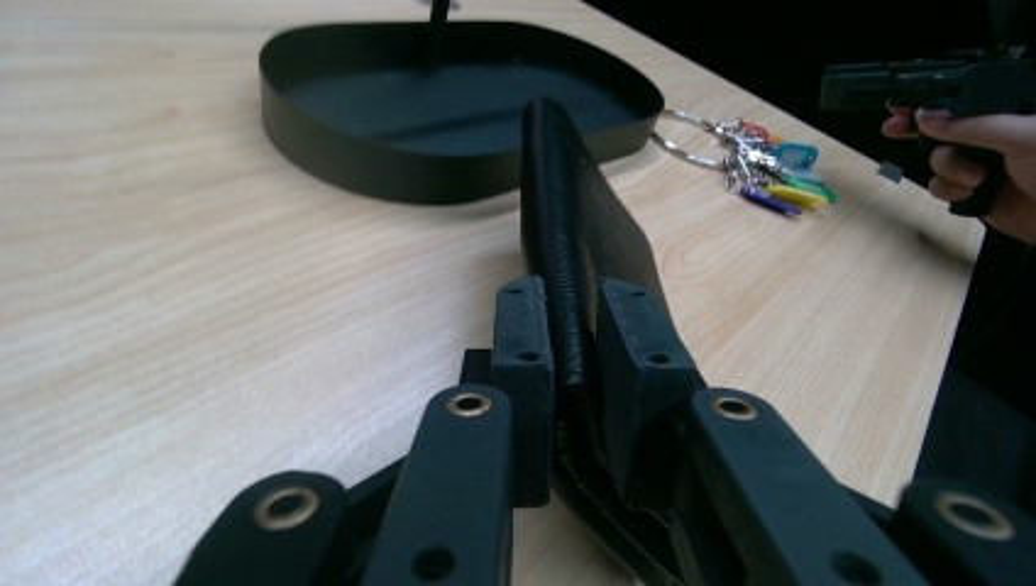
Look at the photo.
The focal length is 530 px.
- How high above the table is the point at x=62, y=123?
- 0.0cm
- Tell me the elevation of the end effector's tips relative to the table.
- 8.1cm
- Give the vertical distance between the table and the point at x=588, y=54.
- 2.4cm
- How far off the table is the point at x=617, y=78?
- 1.7cm
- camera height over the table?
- 15.7cm
